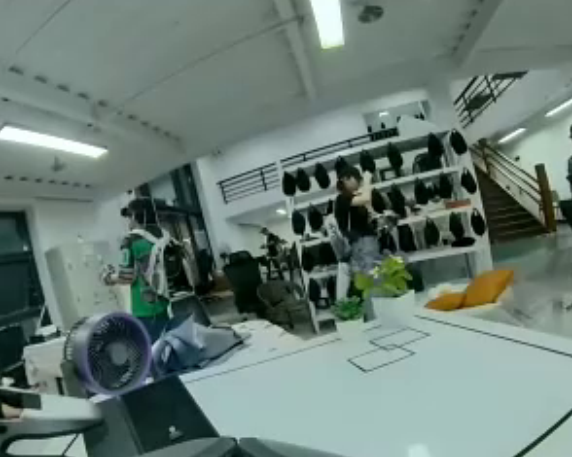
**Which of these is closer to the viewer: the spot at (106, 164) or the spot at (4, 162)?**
The spot at (4, 162).

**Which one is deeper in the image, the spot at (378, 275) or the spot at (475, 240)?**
The spot at (475, 240).

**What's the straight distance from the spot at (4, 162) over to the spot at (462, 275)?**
5.45 m.

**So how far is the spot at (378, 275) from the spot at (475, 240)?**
2.90 m.

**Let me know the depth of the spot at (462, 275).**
3.22 m.

